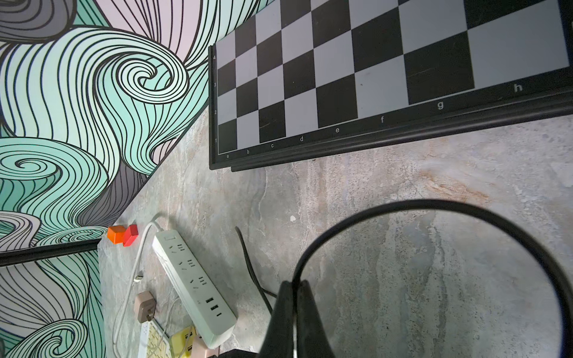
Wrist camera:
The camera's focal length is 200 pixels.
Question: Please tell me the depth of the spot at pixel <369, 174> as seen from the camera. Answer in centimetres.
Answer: 21.7 cm from the camera.

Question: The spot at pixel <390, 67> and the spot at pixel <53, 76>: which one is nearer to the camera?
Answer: Closer: the spot at pixel <390, 67>

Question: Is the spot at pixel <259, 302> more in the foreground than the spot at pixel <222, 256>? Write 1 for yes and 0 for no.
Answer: 1

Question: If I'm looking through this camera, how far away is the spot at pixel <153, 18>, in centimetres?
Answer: The camera is 28.2 cm from the spot at pixel <153, 18>.

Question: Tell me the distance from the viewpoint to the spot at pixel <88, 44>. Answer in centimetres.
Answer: Approximately 27.7 cm.

